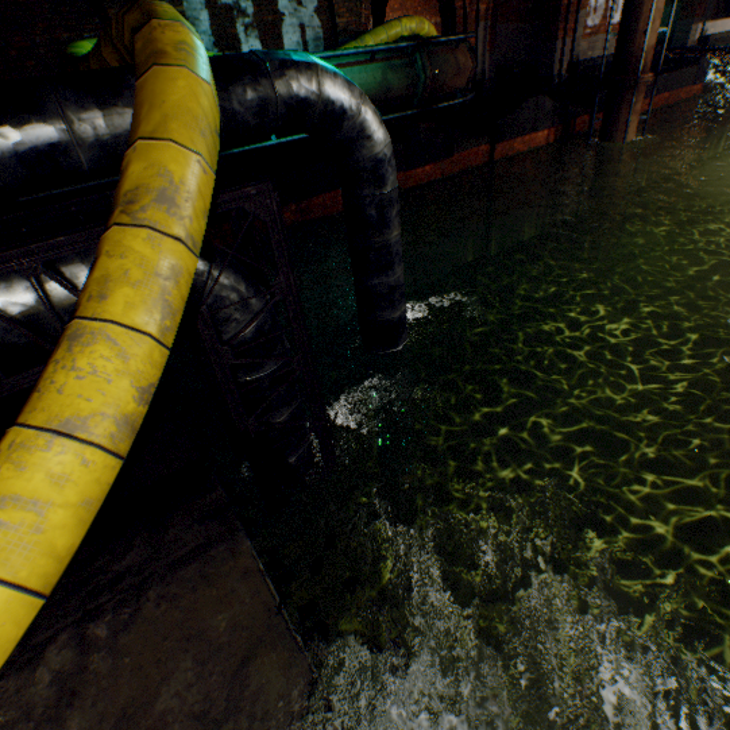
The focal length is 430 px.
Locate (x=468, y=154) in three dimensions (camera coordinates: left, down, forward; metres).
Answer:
(-3.01, -6.11, 12.16)

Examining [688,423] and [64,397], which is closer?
[64,397]

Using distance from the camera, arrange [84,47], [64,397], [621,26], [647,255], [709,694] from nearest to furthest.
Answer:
1. [64,397]
2. [84,47]
3. [709,694]
4. [621,26]
5. [647,255]

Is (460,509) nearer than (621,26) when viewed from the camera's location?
Yes

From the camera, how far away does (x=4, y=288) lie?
2.19 metres

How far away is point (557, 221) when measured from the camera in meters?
16.2

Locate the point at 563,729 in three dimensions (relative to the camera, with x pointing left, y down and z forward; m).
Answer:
(-2.45, 4.48, 5.54)

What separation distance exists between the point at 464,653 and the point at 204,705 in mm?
5653

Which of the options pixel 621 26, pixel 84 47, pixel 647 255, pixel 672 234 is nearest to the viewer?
pixel 84 47

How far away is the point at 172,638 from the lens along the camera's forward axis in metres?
1.83

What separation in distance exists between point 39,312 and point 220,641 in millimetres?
1865

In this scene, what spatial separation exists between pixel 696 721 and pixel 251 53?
8.47 meters

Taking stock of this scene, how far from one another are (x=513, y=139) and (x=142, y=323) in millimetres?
13816

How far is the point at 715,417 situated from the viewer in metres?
9.03

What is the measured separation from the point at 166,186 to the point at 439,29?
23.1m

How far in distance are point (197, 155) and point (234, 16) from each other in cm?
996

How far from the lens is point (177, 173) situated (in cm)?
201

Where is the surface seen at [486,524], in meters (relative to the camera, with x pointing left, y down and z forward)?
(-2.23, 2.90, 8.06)

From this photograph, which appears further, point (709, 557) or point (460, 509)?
point (460, 509)

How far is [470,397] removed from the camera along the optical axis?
35.2ft

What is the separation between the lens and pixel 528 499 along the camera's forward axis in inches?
328

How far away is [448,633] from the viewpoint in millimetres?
6484

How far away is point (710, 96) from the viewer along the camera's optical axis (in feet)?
61.2
